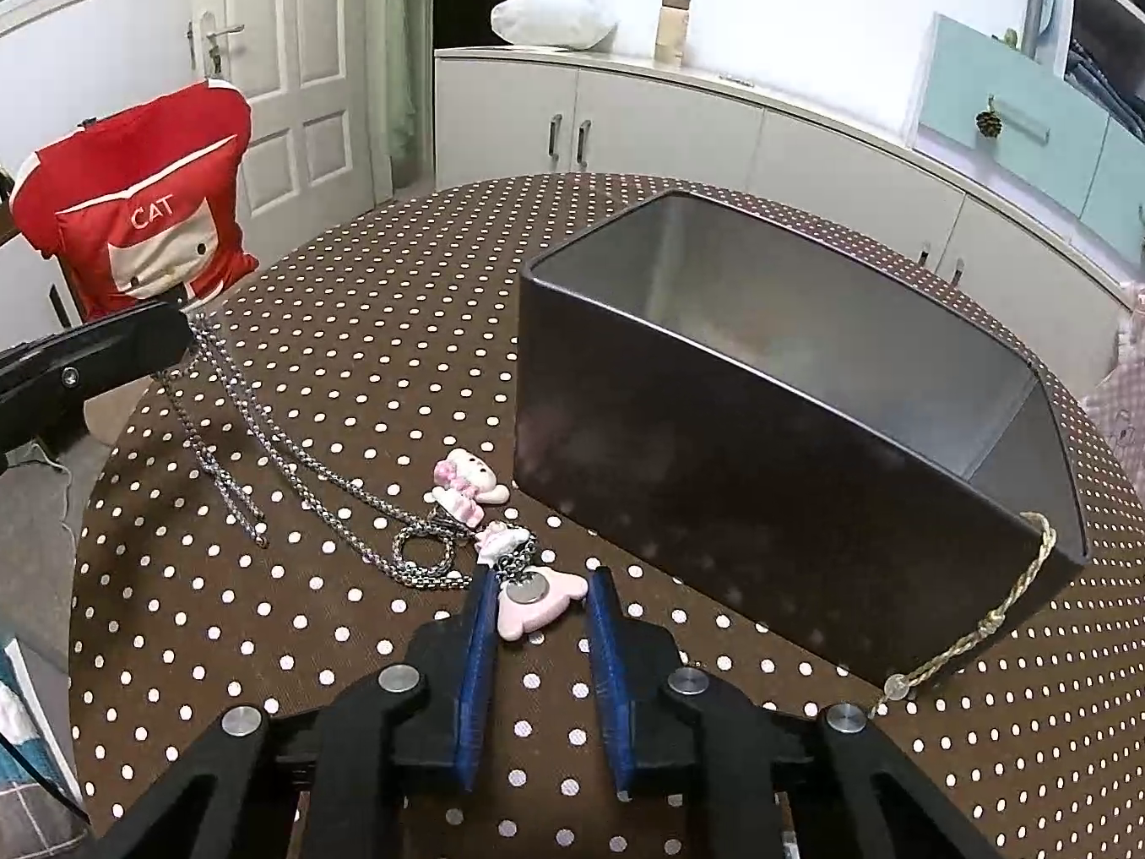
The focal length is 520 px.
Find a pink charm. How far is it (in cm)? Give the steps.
Pixel: (533, 602)
Opposite edges: (523, 579), (552, 621)
Span in pixels = √((552 - 523)² + (621 - 579)²) = 51 px
True span ≈ 1.2 cm
Distance = focal length · true span / span in pixels = 520 · 1.2 / 51 = 12.2 cm
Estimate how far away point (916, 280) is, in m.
0.301
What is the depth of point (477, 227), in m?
0.278
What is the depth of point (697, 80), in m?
0.716
